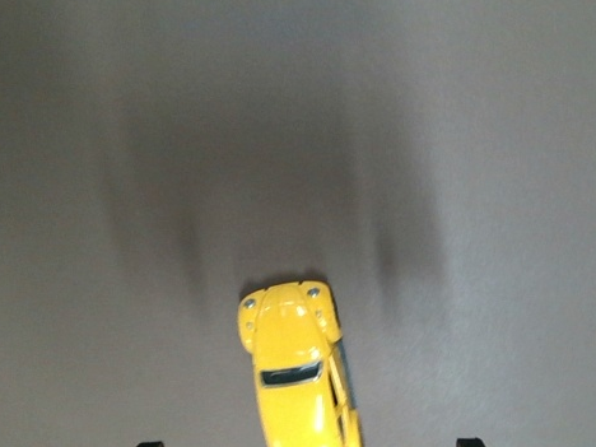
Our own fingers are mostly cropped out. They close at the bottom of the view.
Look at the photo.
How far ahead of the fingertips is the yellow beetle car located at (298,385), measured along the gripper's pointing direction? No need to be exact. 2 in
